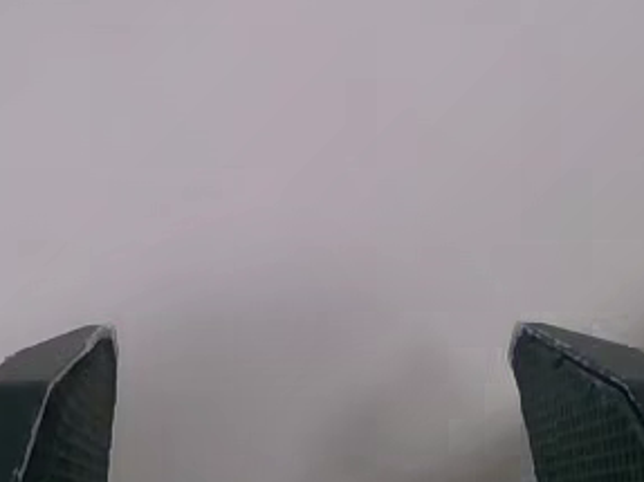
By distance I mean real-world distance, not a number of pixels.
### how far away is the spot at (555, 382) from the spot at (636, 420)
0.019 m

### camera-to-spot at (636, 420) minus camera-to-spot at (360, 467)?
-0.046 m

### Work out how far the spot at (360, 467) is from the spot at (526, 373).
0.030 m

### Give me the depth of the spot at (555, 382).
0.095 m

